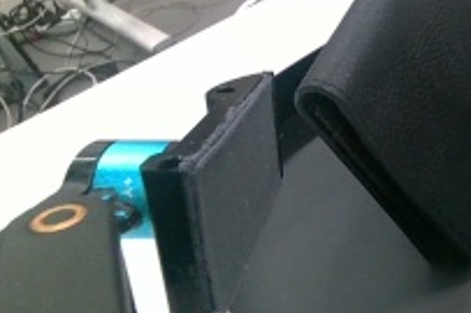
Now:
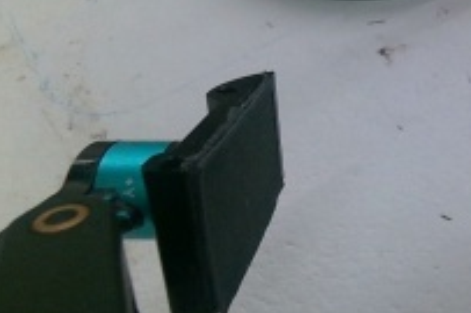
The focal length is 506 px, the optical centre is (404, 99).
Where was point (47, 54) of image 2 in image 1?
out of view
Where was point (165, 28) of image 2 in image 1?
out of view
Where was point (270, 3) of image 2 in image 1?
out of view
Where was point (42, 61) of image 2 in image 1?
out of view
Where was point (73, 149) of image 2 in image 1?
out of view
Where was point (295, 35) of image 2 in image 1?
out of view
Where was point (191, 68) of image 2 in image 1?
out of view
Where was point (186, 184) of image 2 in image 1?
on the gripper
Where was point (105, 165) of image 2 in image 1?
on the gripper
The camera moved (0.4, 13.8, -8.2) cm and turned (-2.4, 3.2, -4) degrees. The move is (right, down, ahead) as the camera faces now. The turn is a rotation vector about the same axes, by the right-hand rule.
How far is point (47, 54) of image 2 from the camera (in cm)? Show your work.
Match in image 1: out of view, so can't triangulate
Depth ≈ 22.3 cm
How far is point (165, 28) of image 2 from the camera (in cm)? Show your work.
Match in image 1: out of view, so can't triangulate
Depth ≈ 23.5 cm
